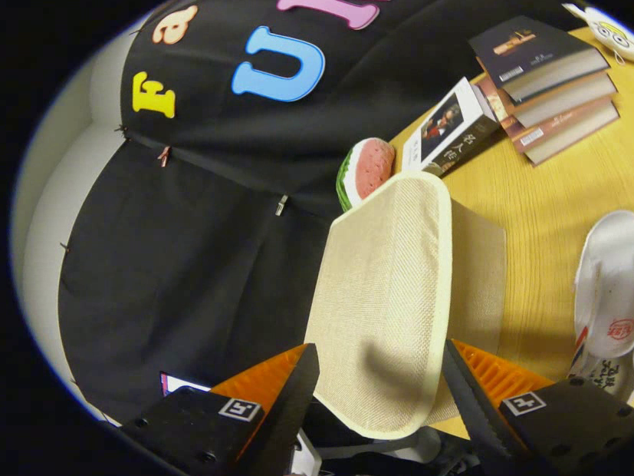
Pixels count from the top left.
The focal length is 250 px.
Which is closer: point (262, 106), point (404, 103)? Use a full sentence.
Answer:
Of point (262, 106) and point (404, 103), the shallower in depth is point (404, 103).
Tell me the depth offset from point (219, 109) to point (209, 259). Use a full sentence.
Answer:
With point (219, 109) set to zero depth, point (209, 259) sits at 194mm.
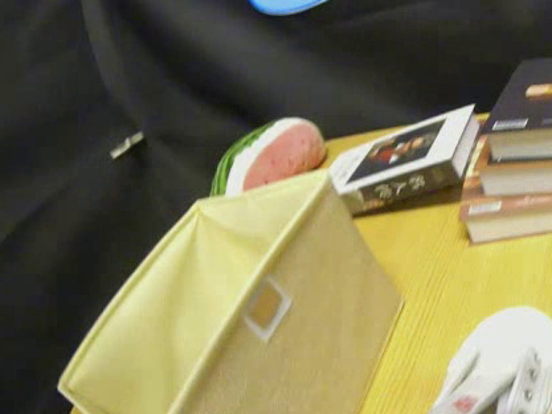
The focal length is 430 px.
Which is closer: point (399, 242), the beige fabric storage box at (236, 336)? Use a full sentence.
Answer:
Of point (399, 242) and the beige fabric storage box at (236, 336), the shallower in depth is the beige fabric storage box at (236, 336).
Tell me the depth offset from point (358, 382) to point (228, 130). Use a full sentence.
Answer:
With point (358, 382) set to zero depth, point (228, 130) sits at 760mm.
